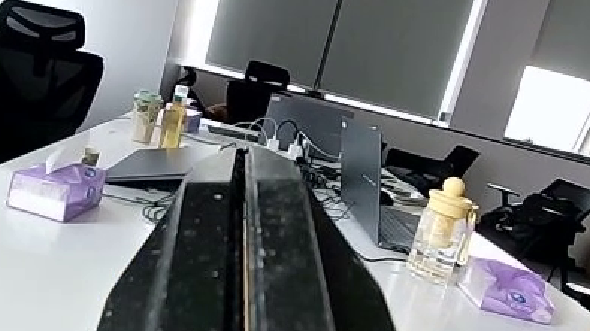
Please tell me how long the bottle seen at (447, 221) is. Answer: 18.5 cm.
